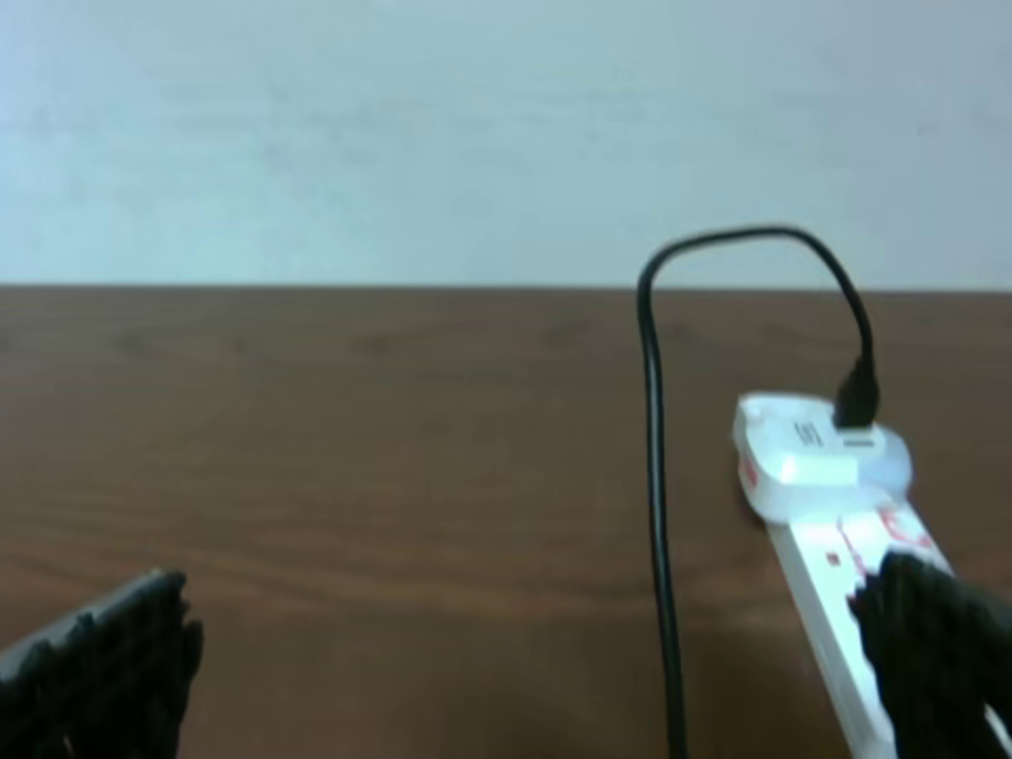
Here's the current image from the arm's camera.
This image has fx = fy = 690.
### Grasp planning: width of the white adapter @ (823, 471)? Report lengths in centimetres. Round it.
7 cm

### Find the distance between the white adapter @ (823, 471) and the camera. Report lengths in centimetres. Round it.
30 cm

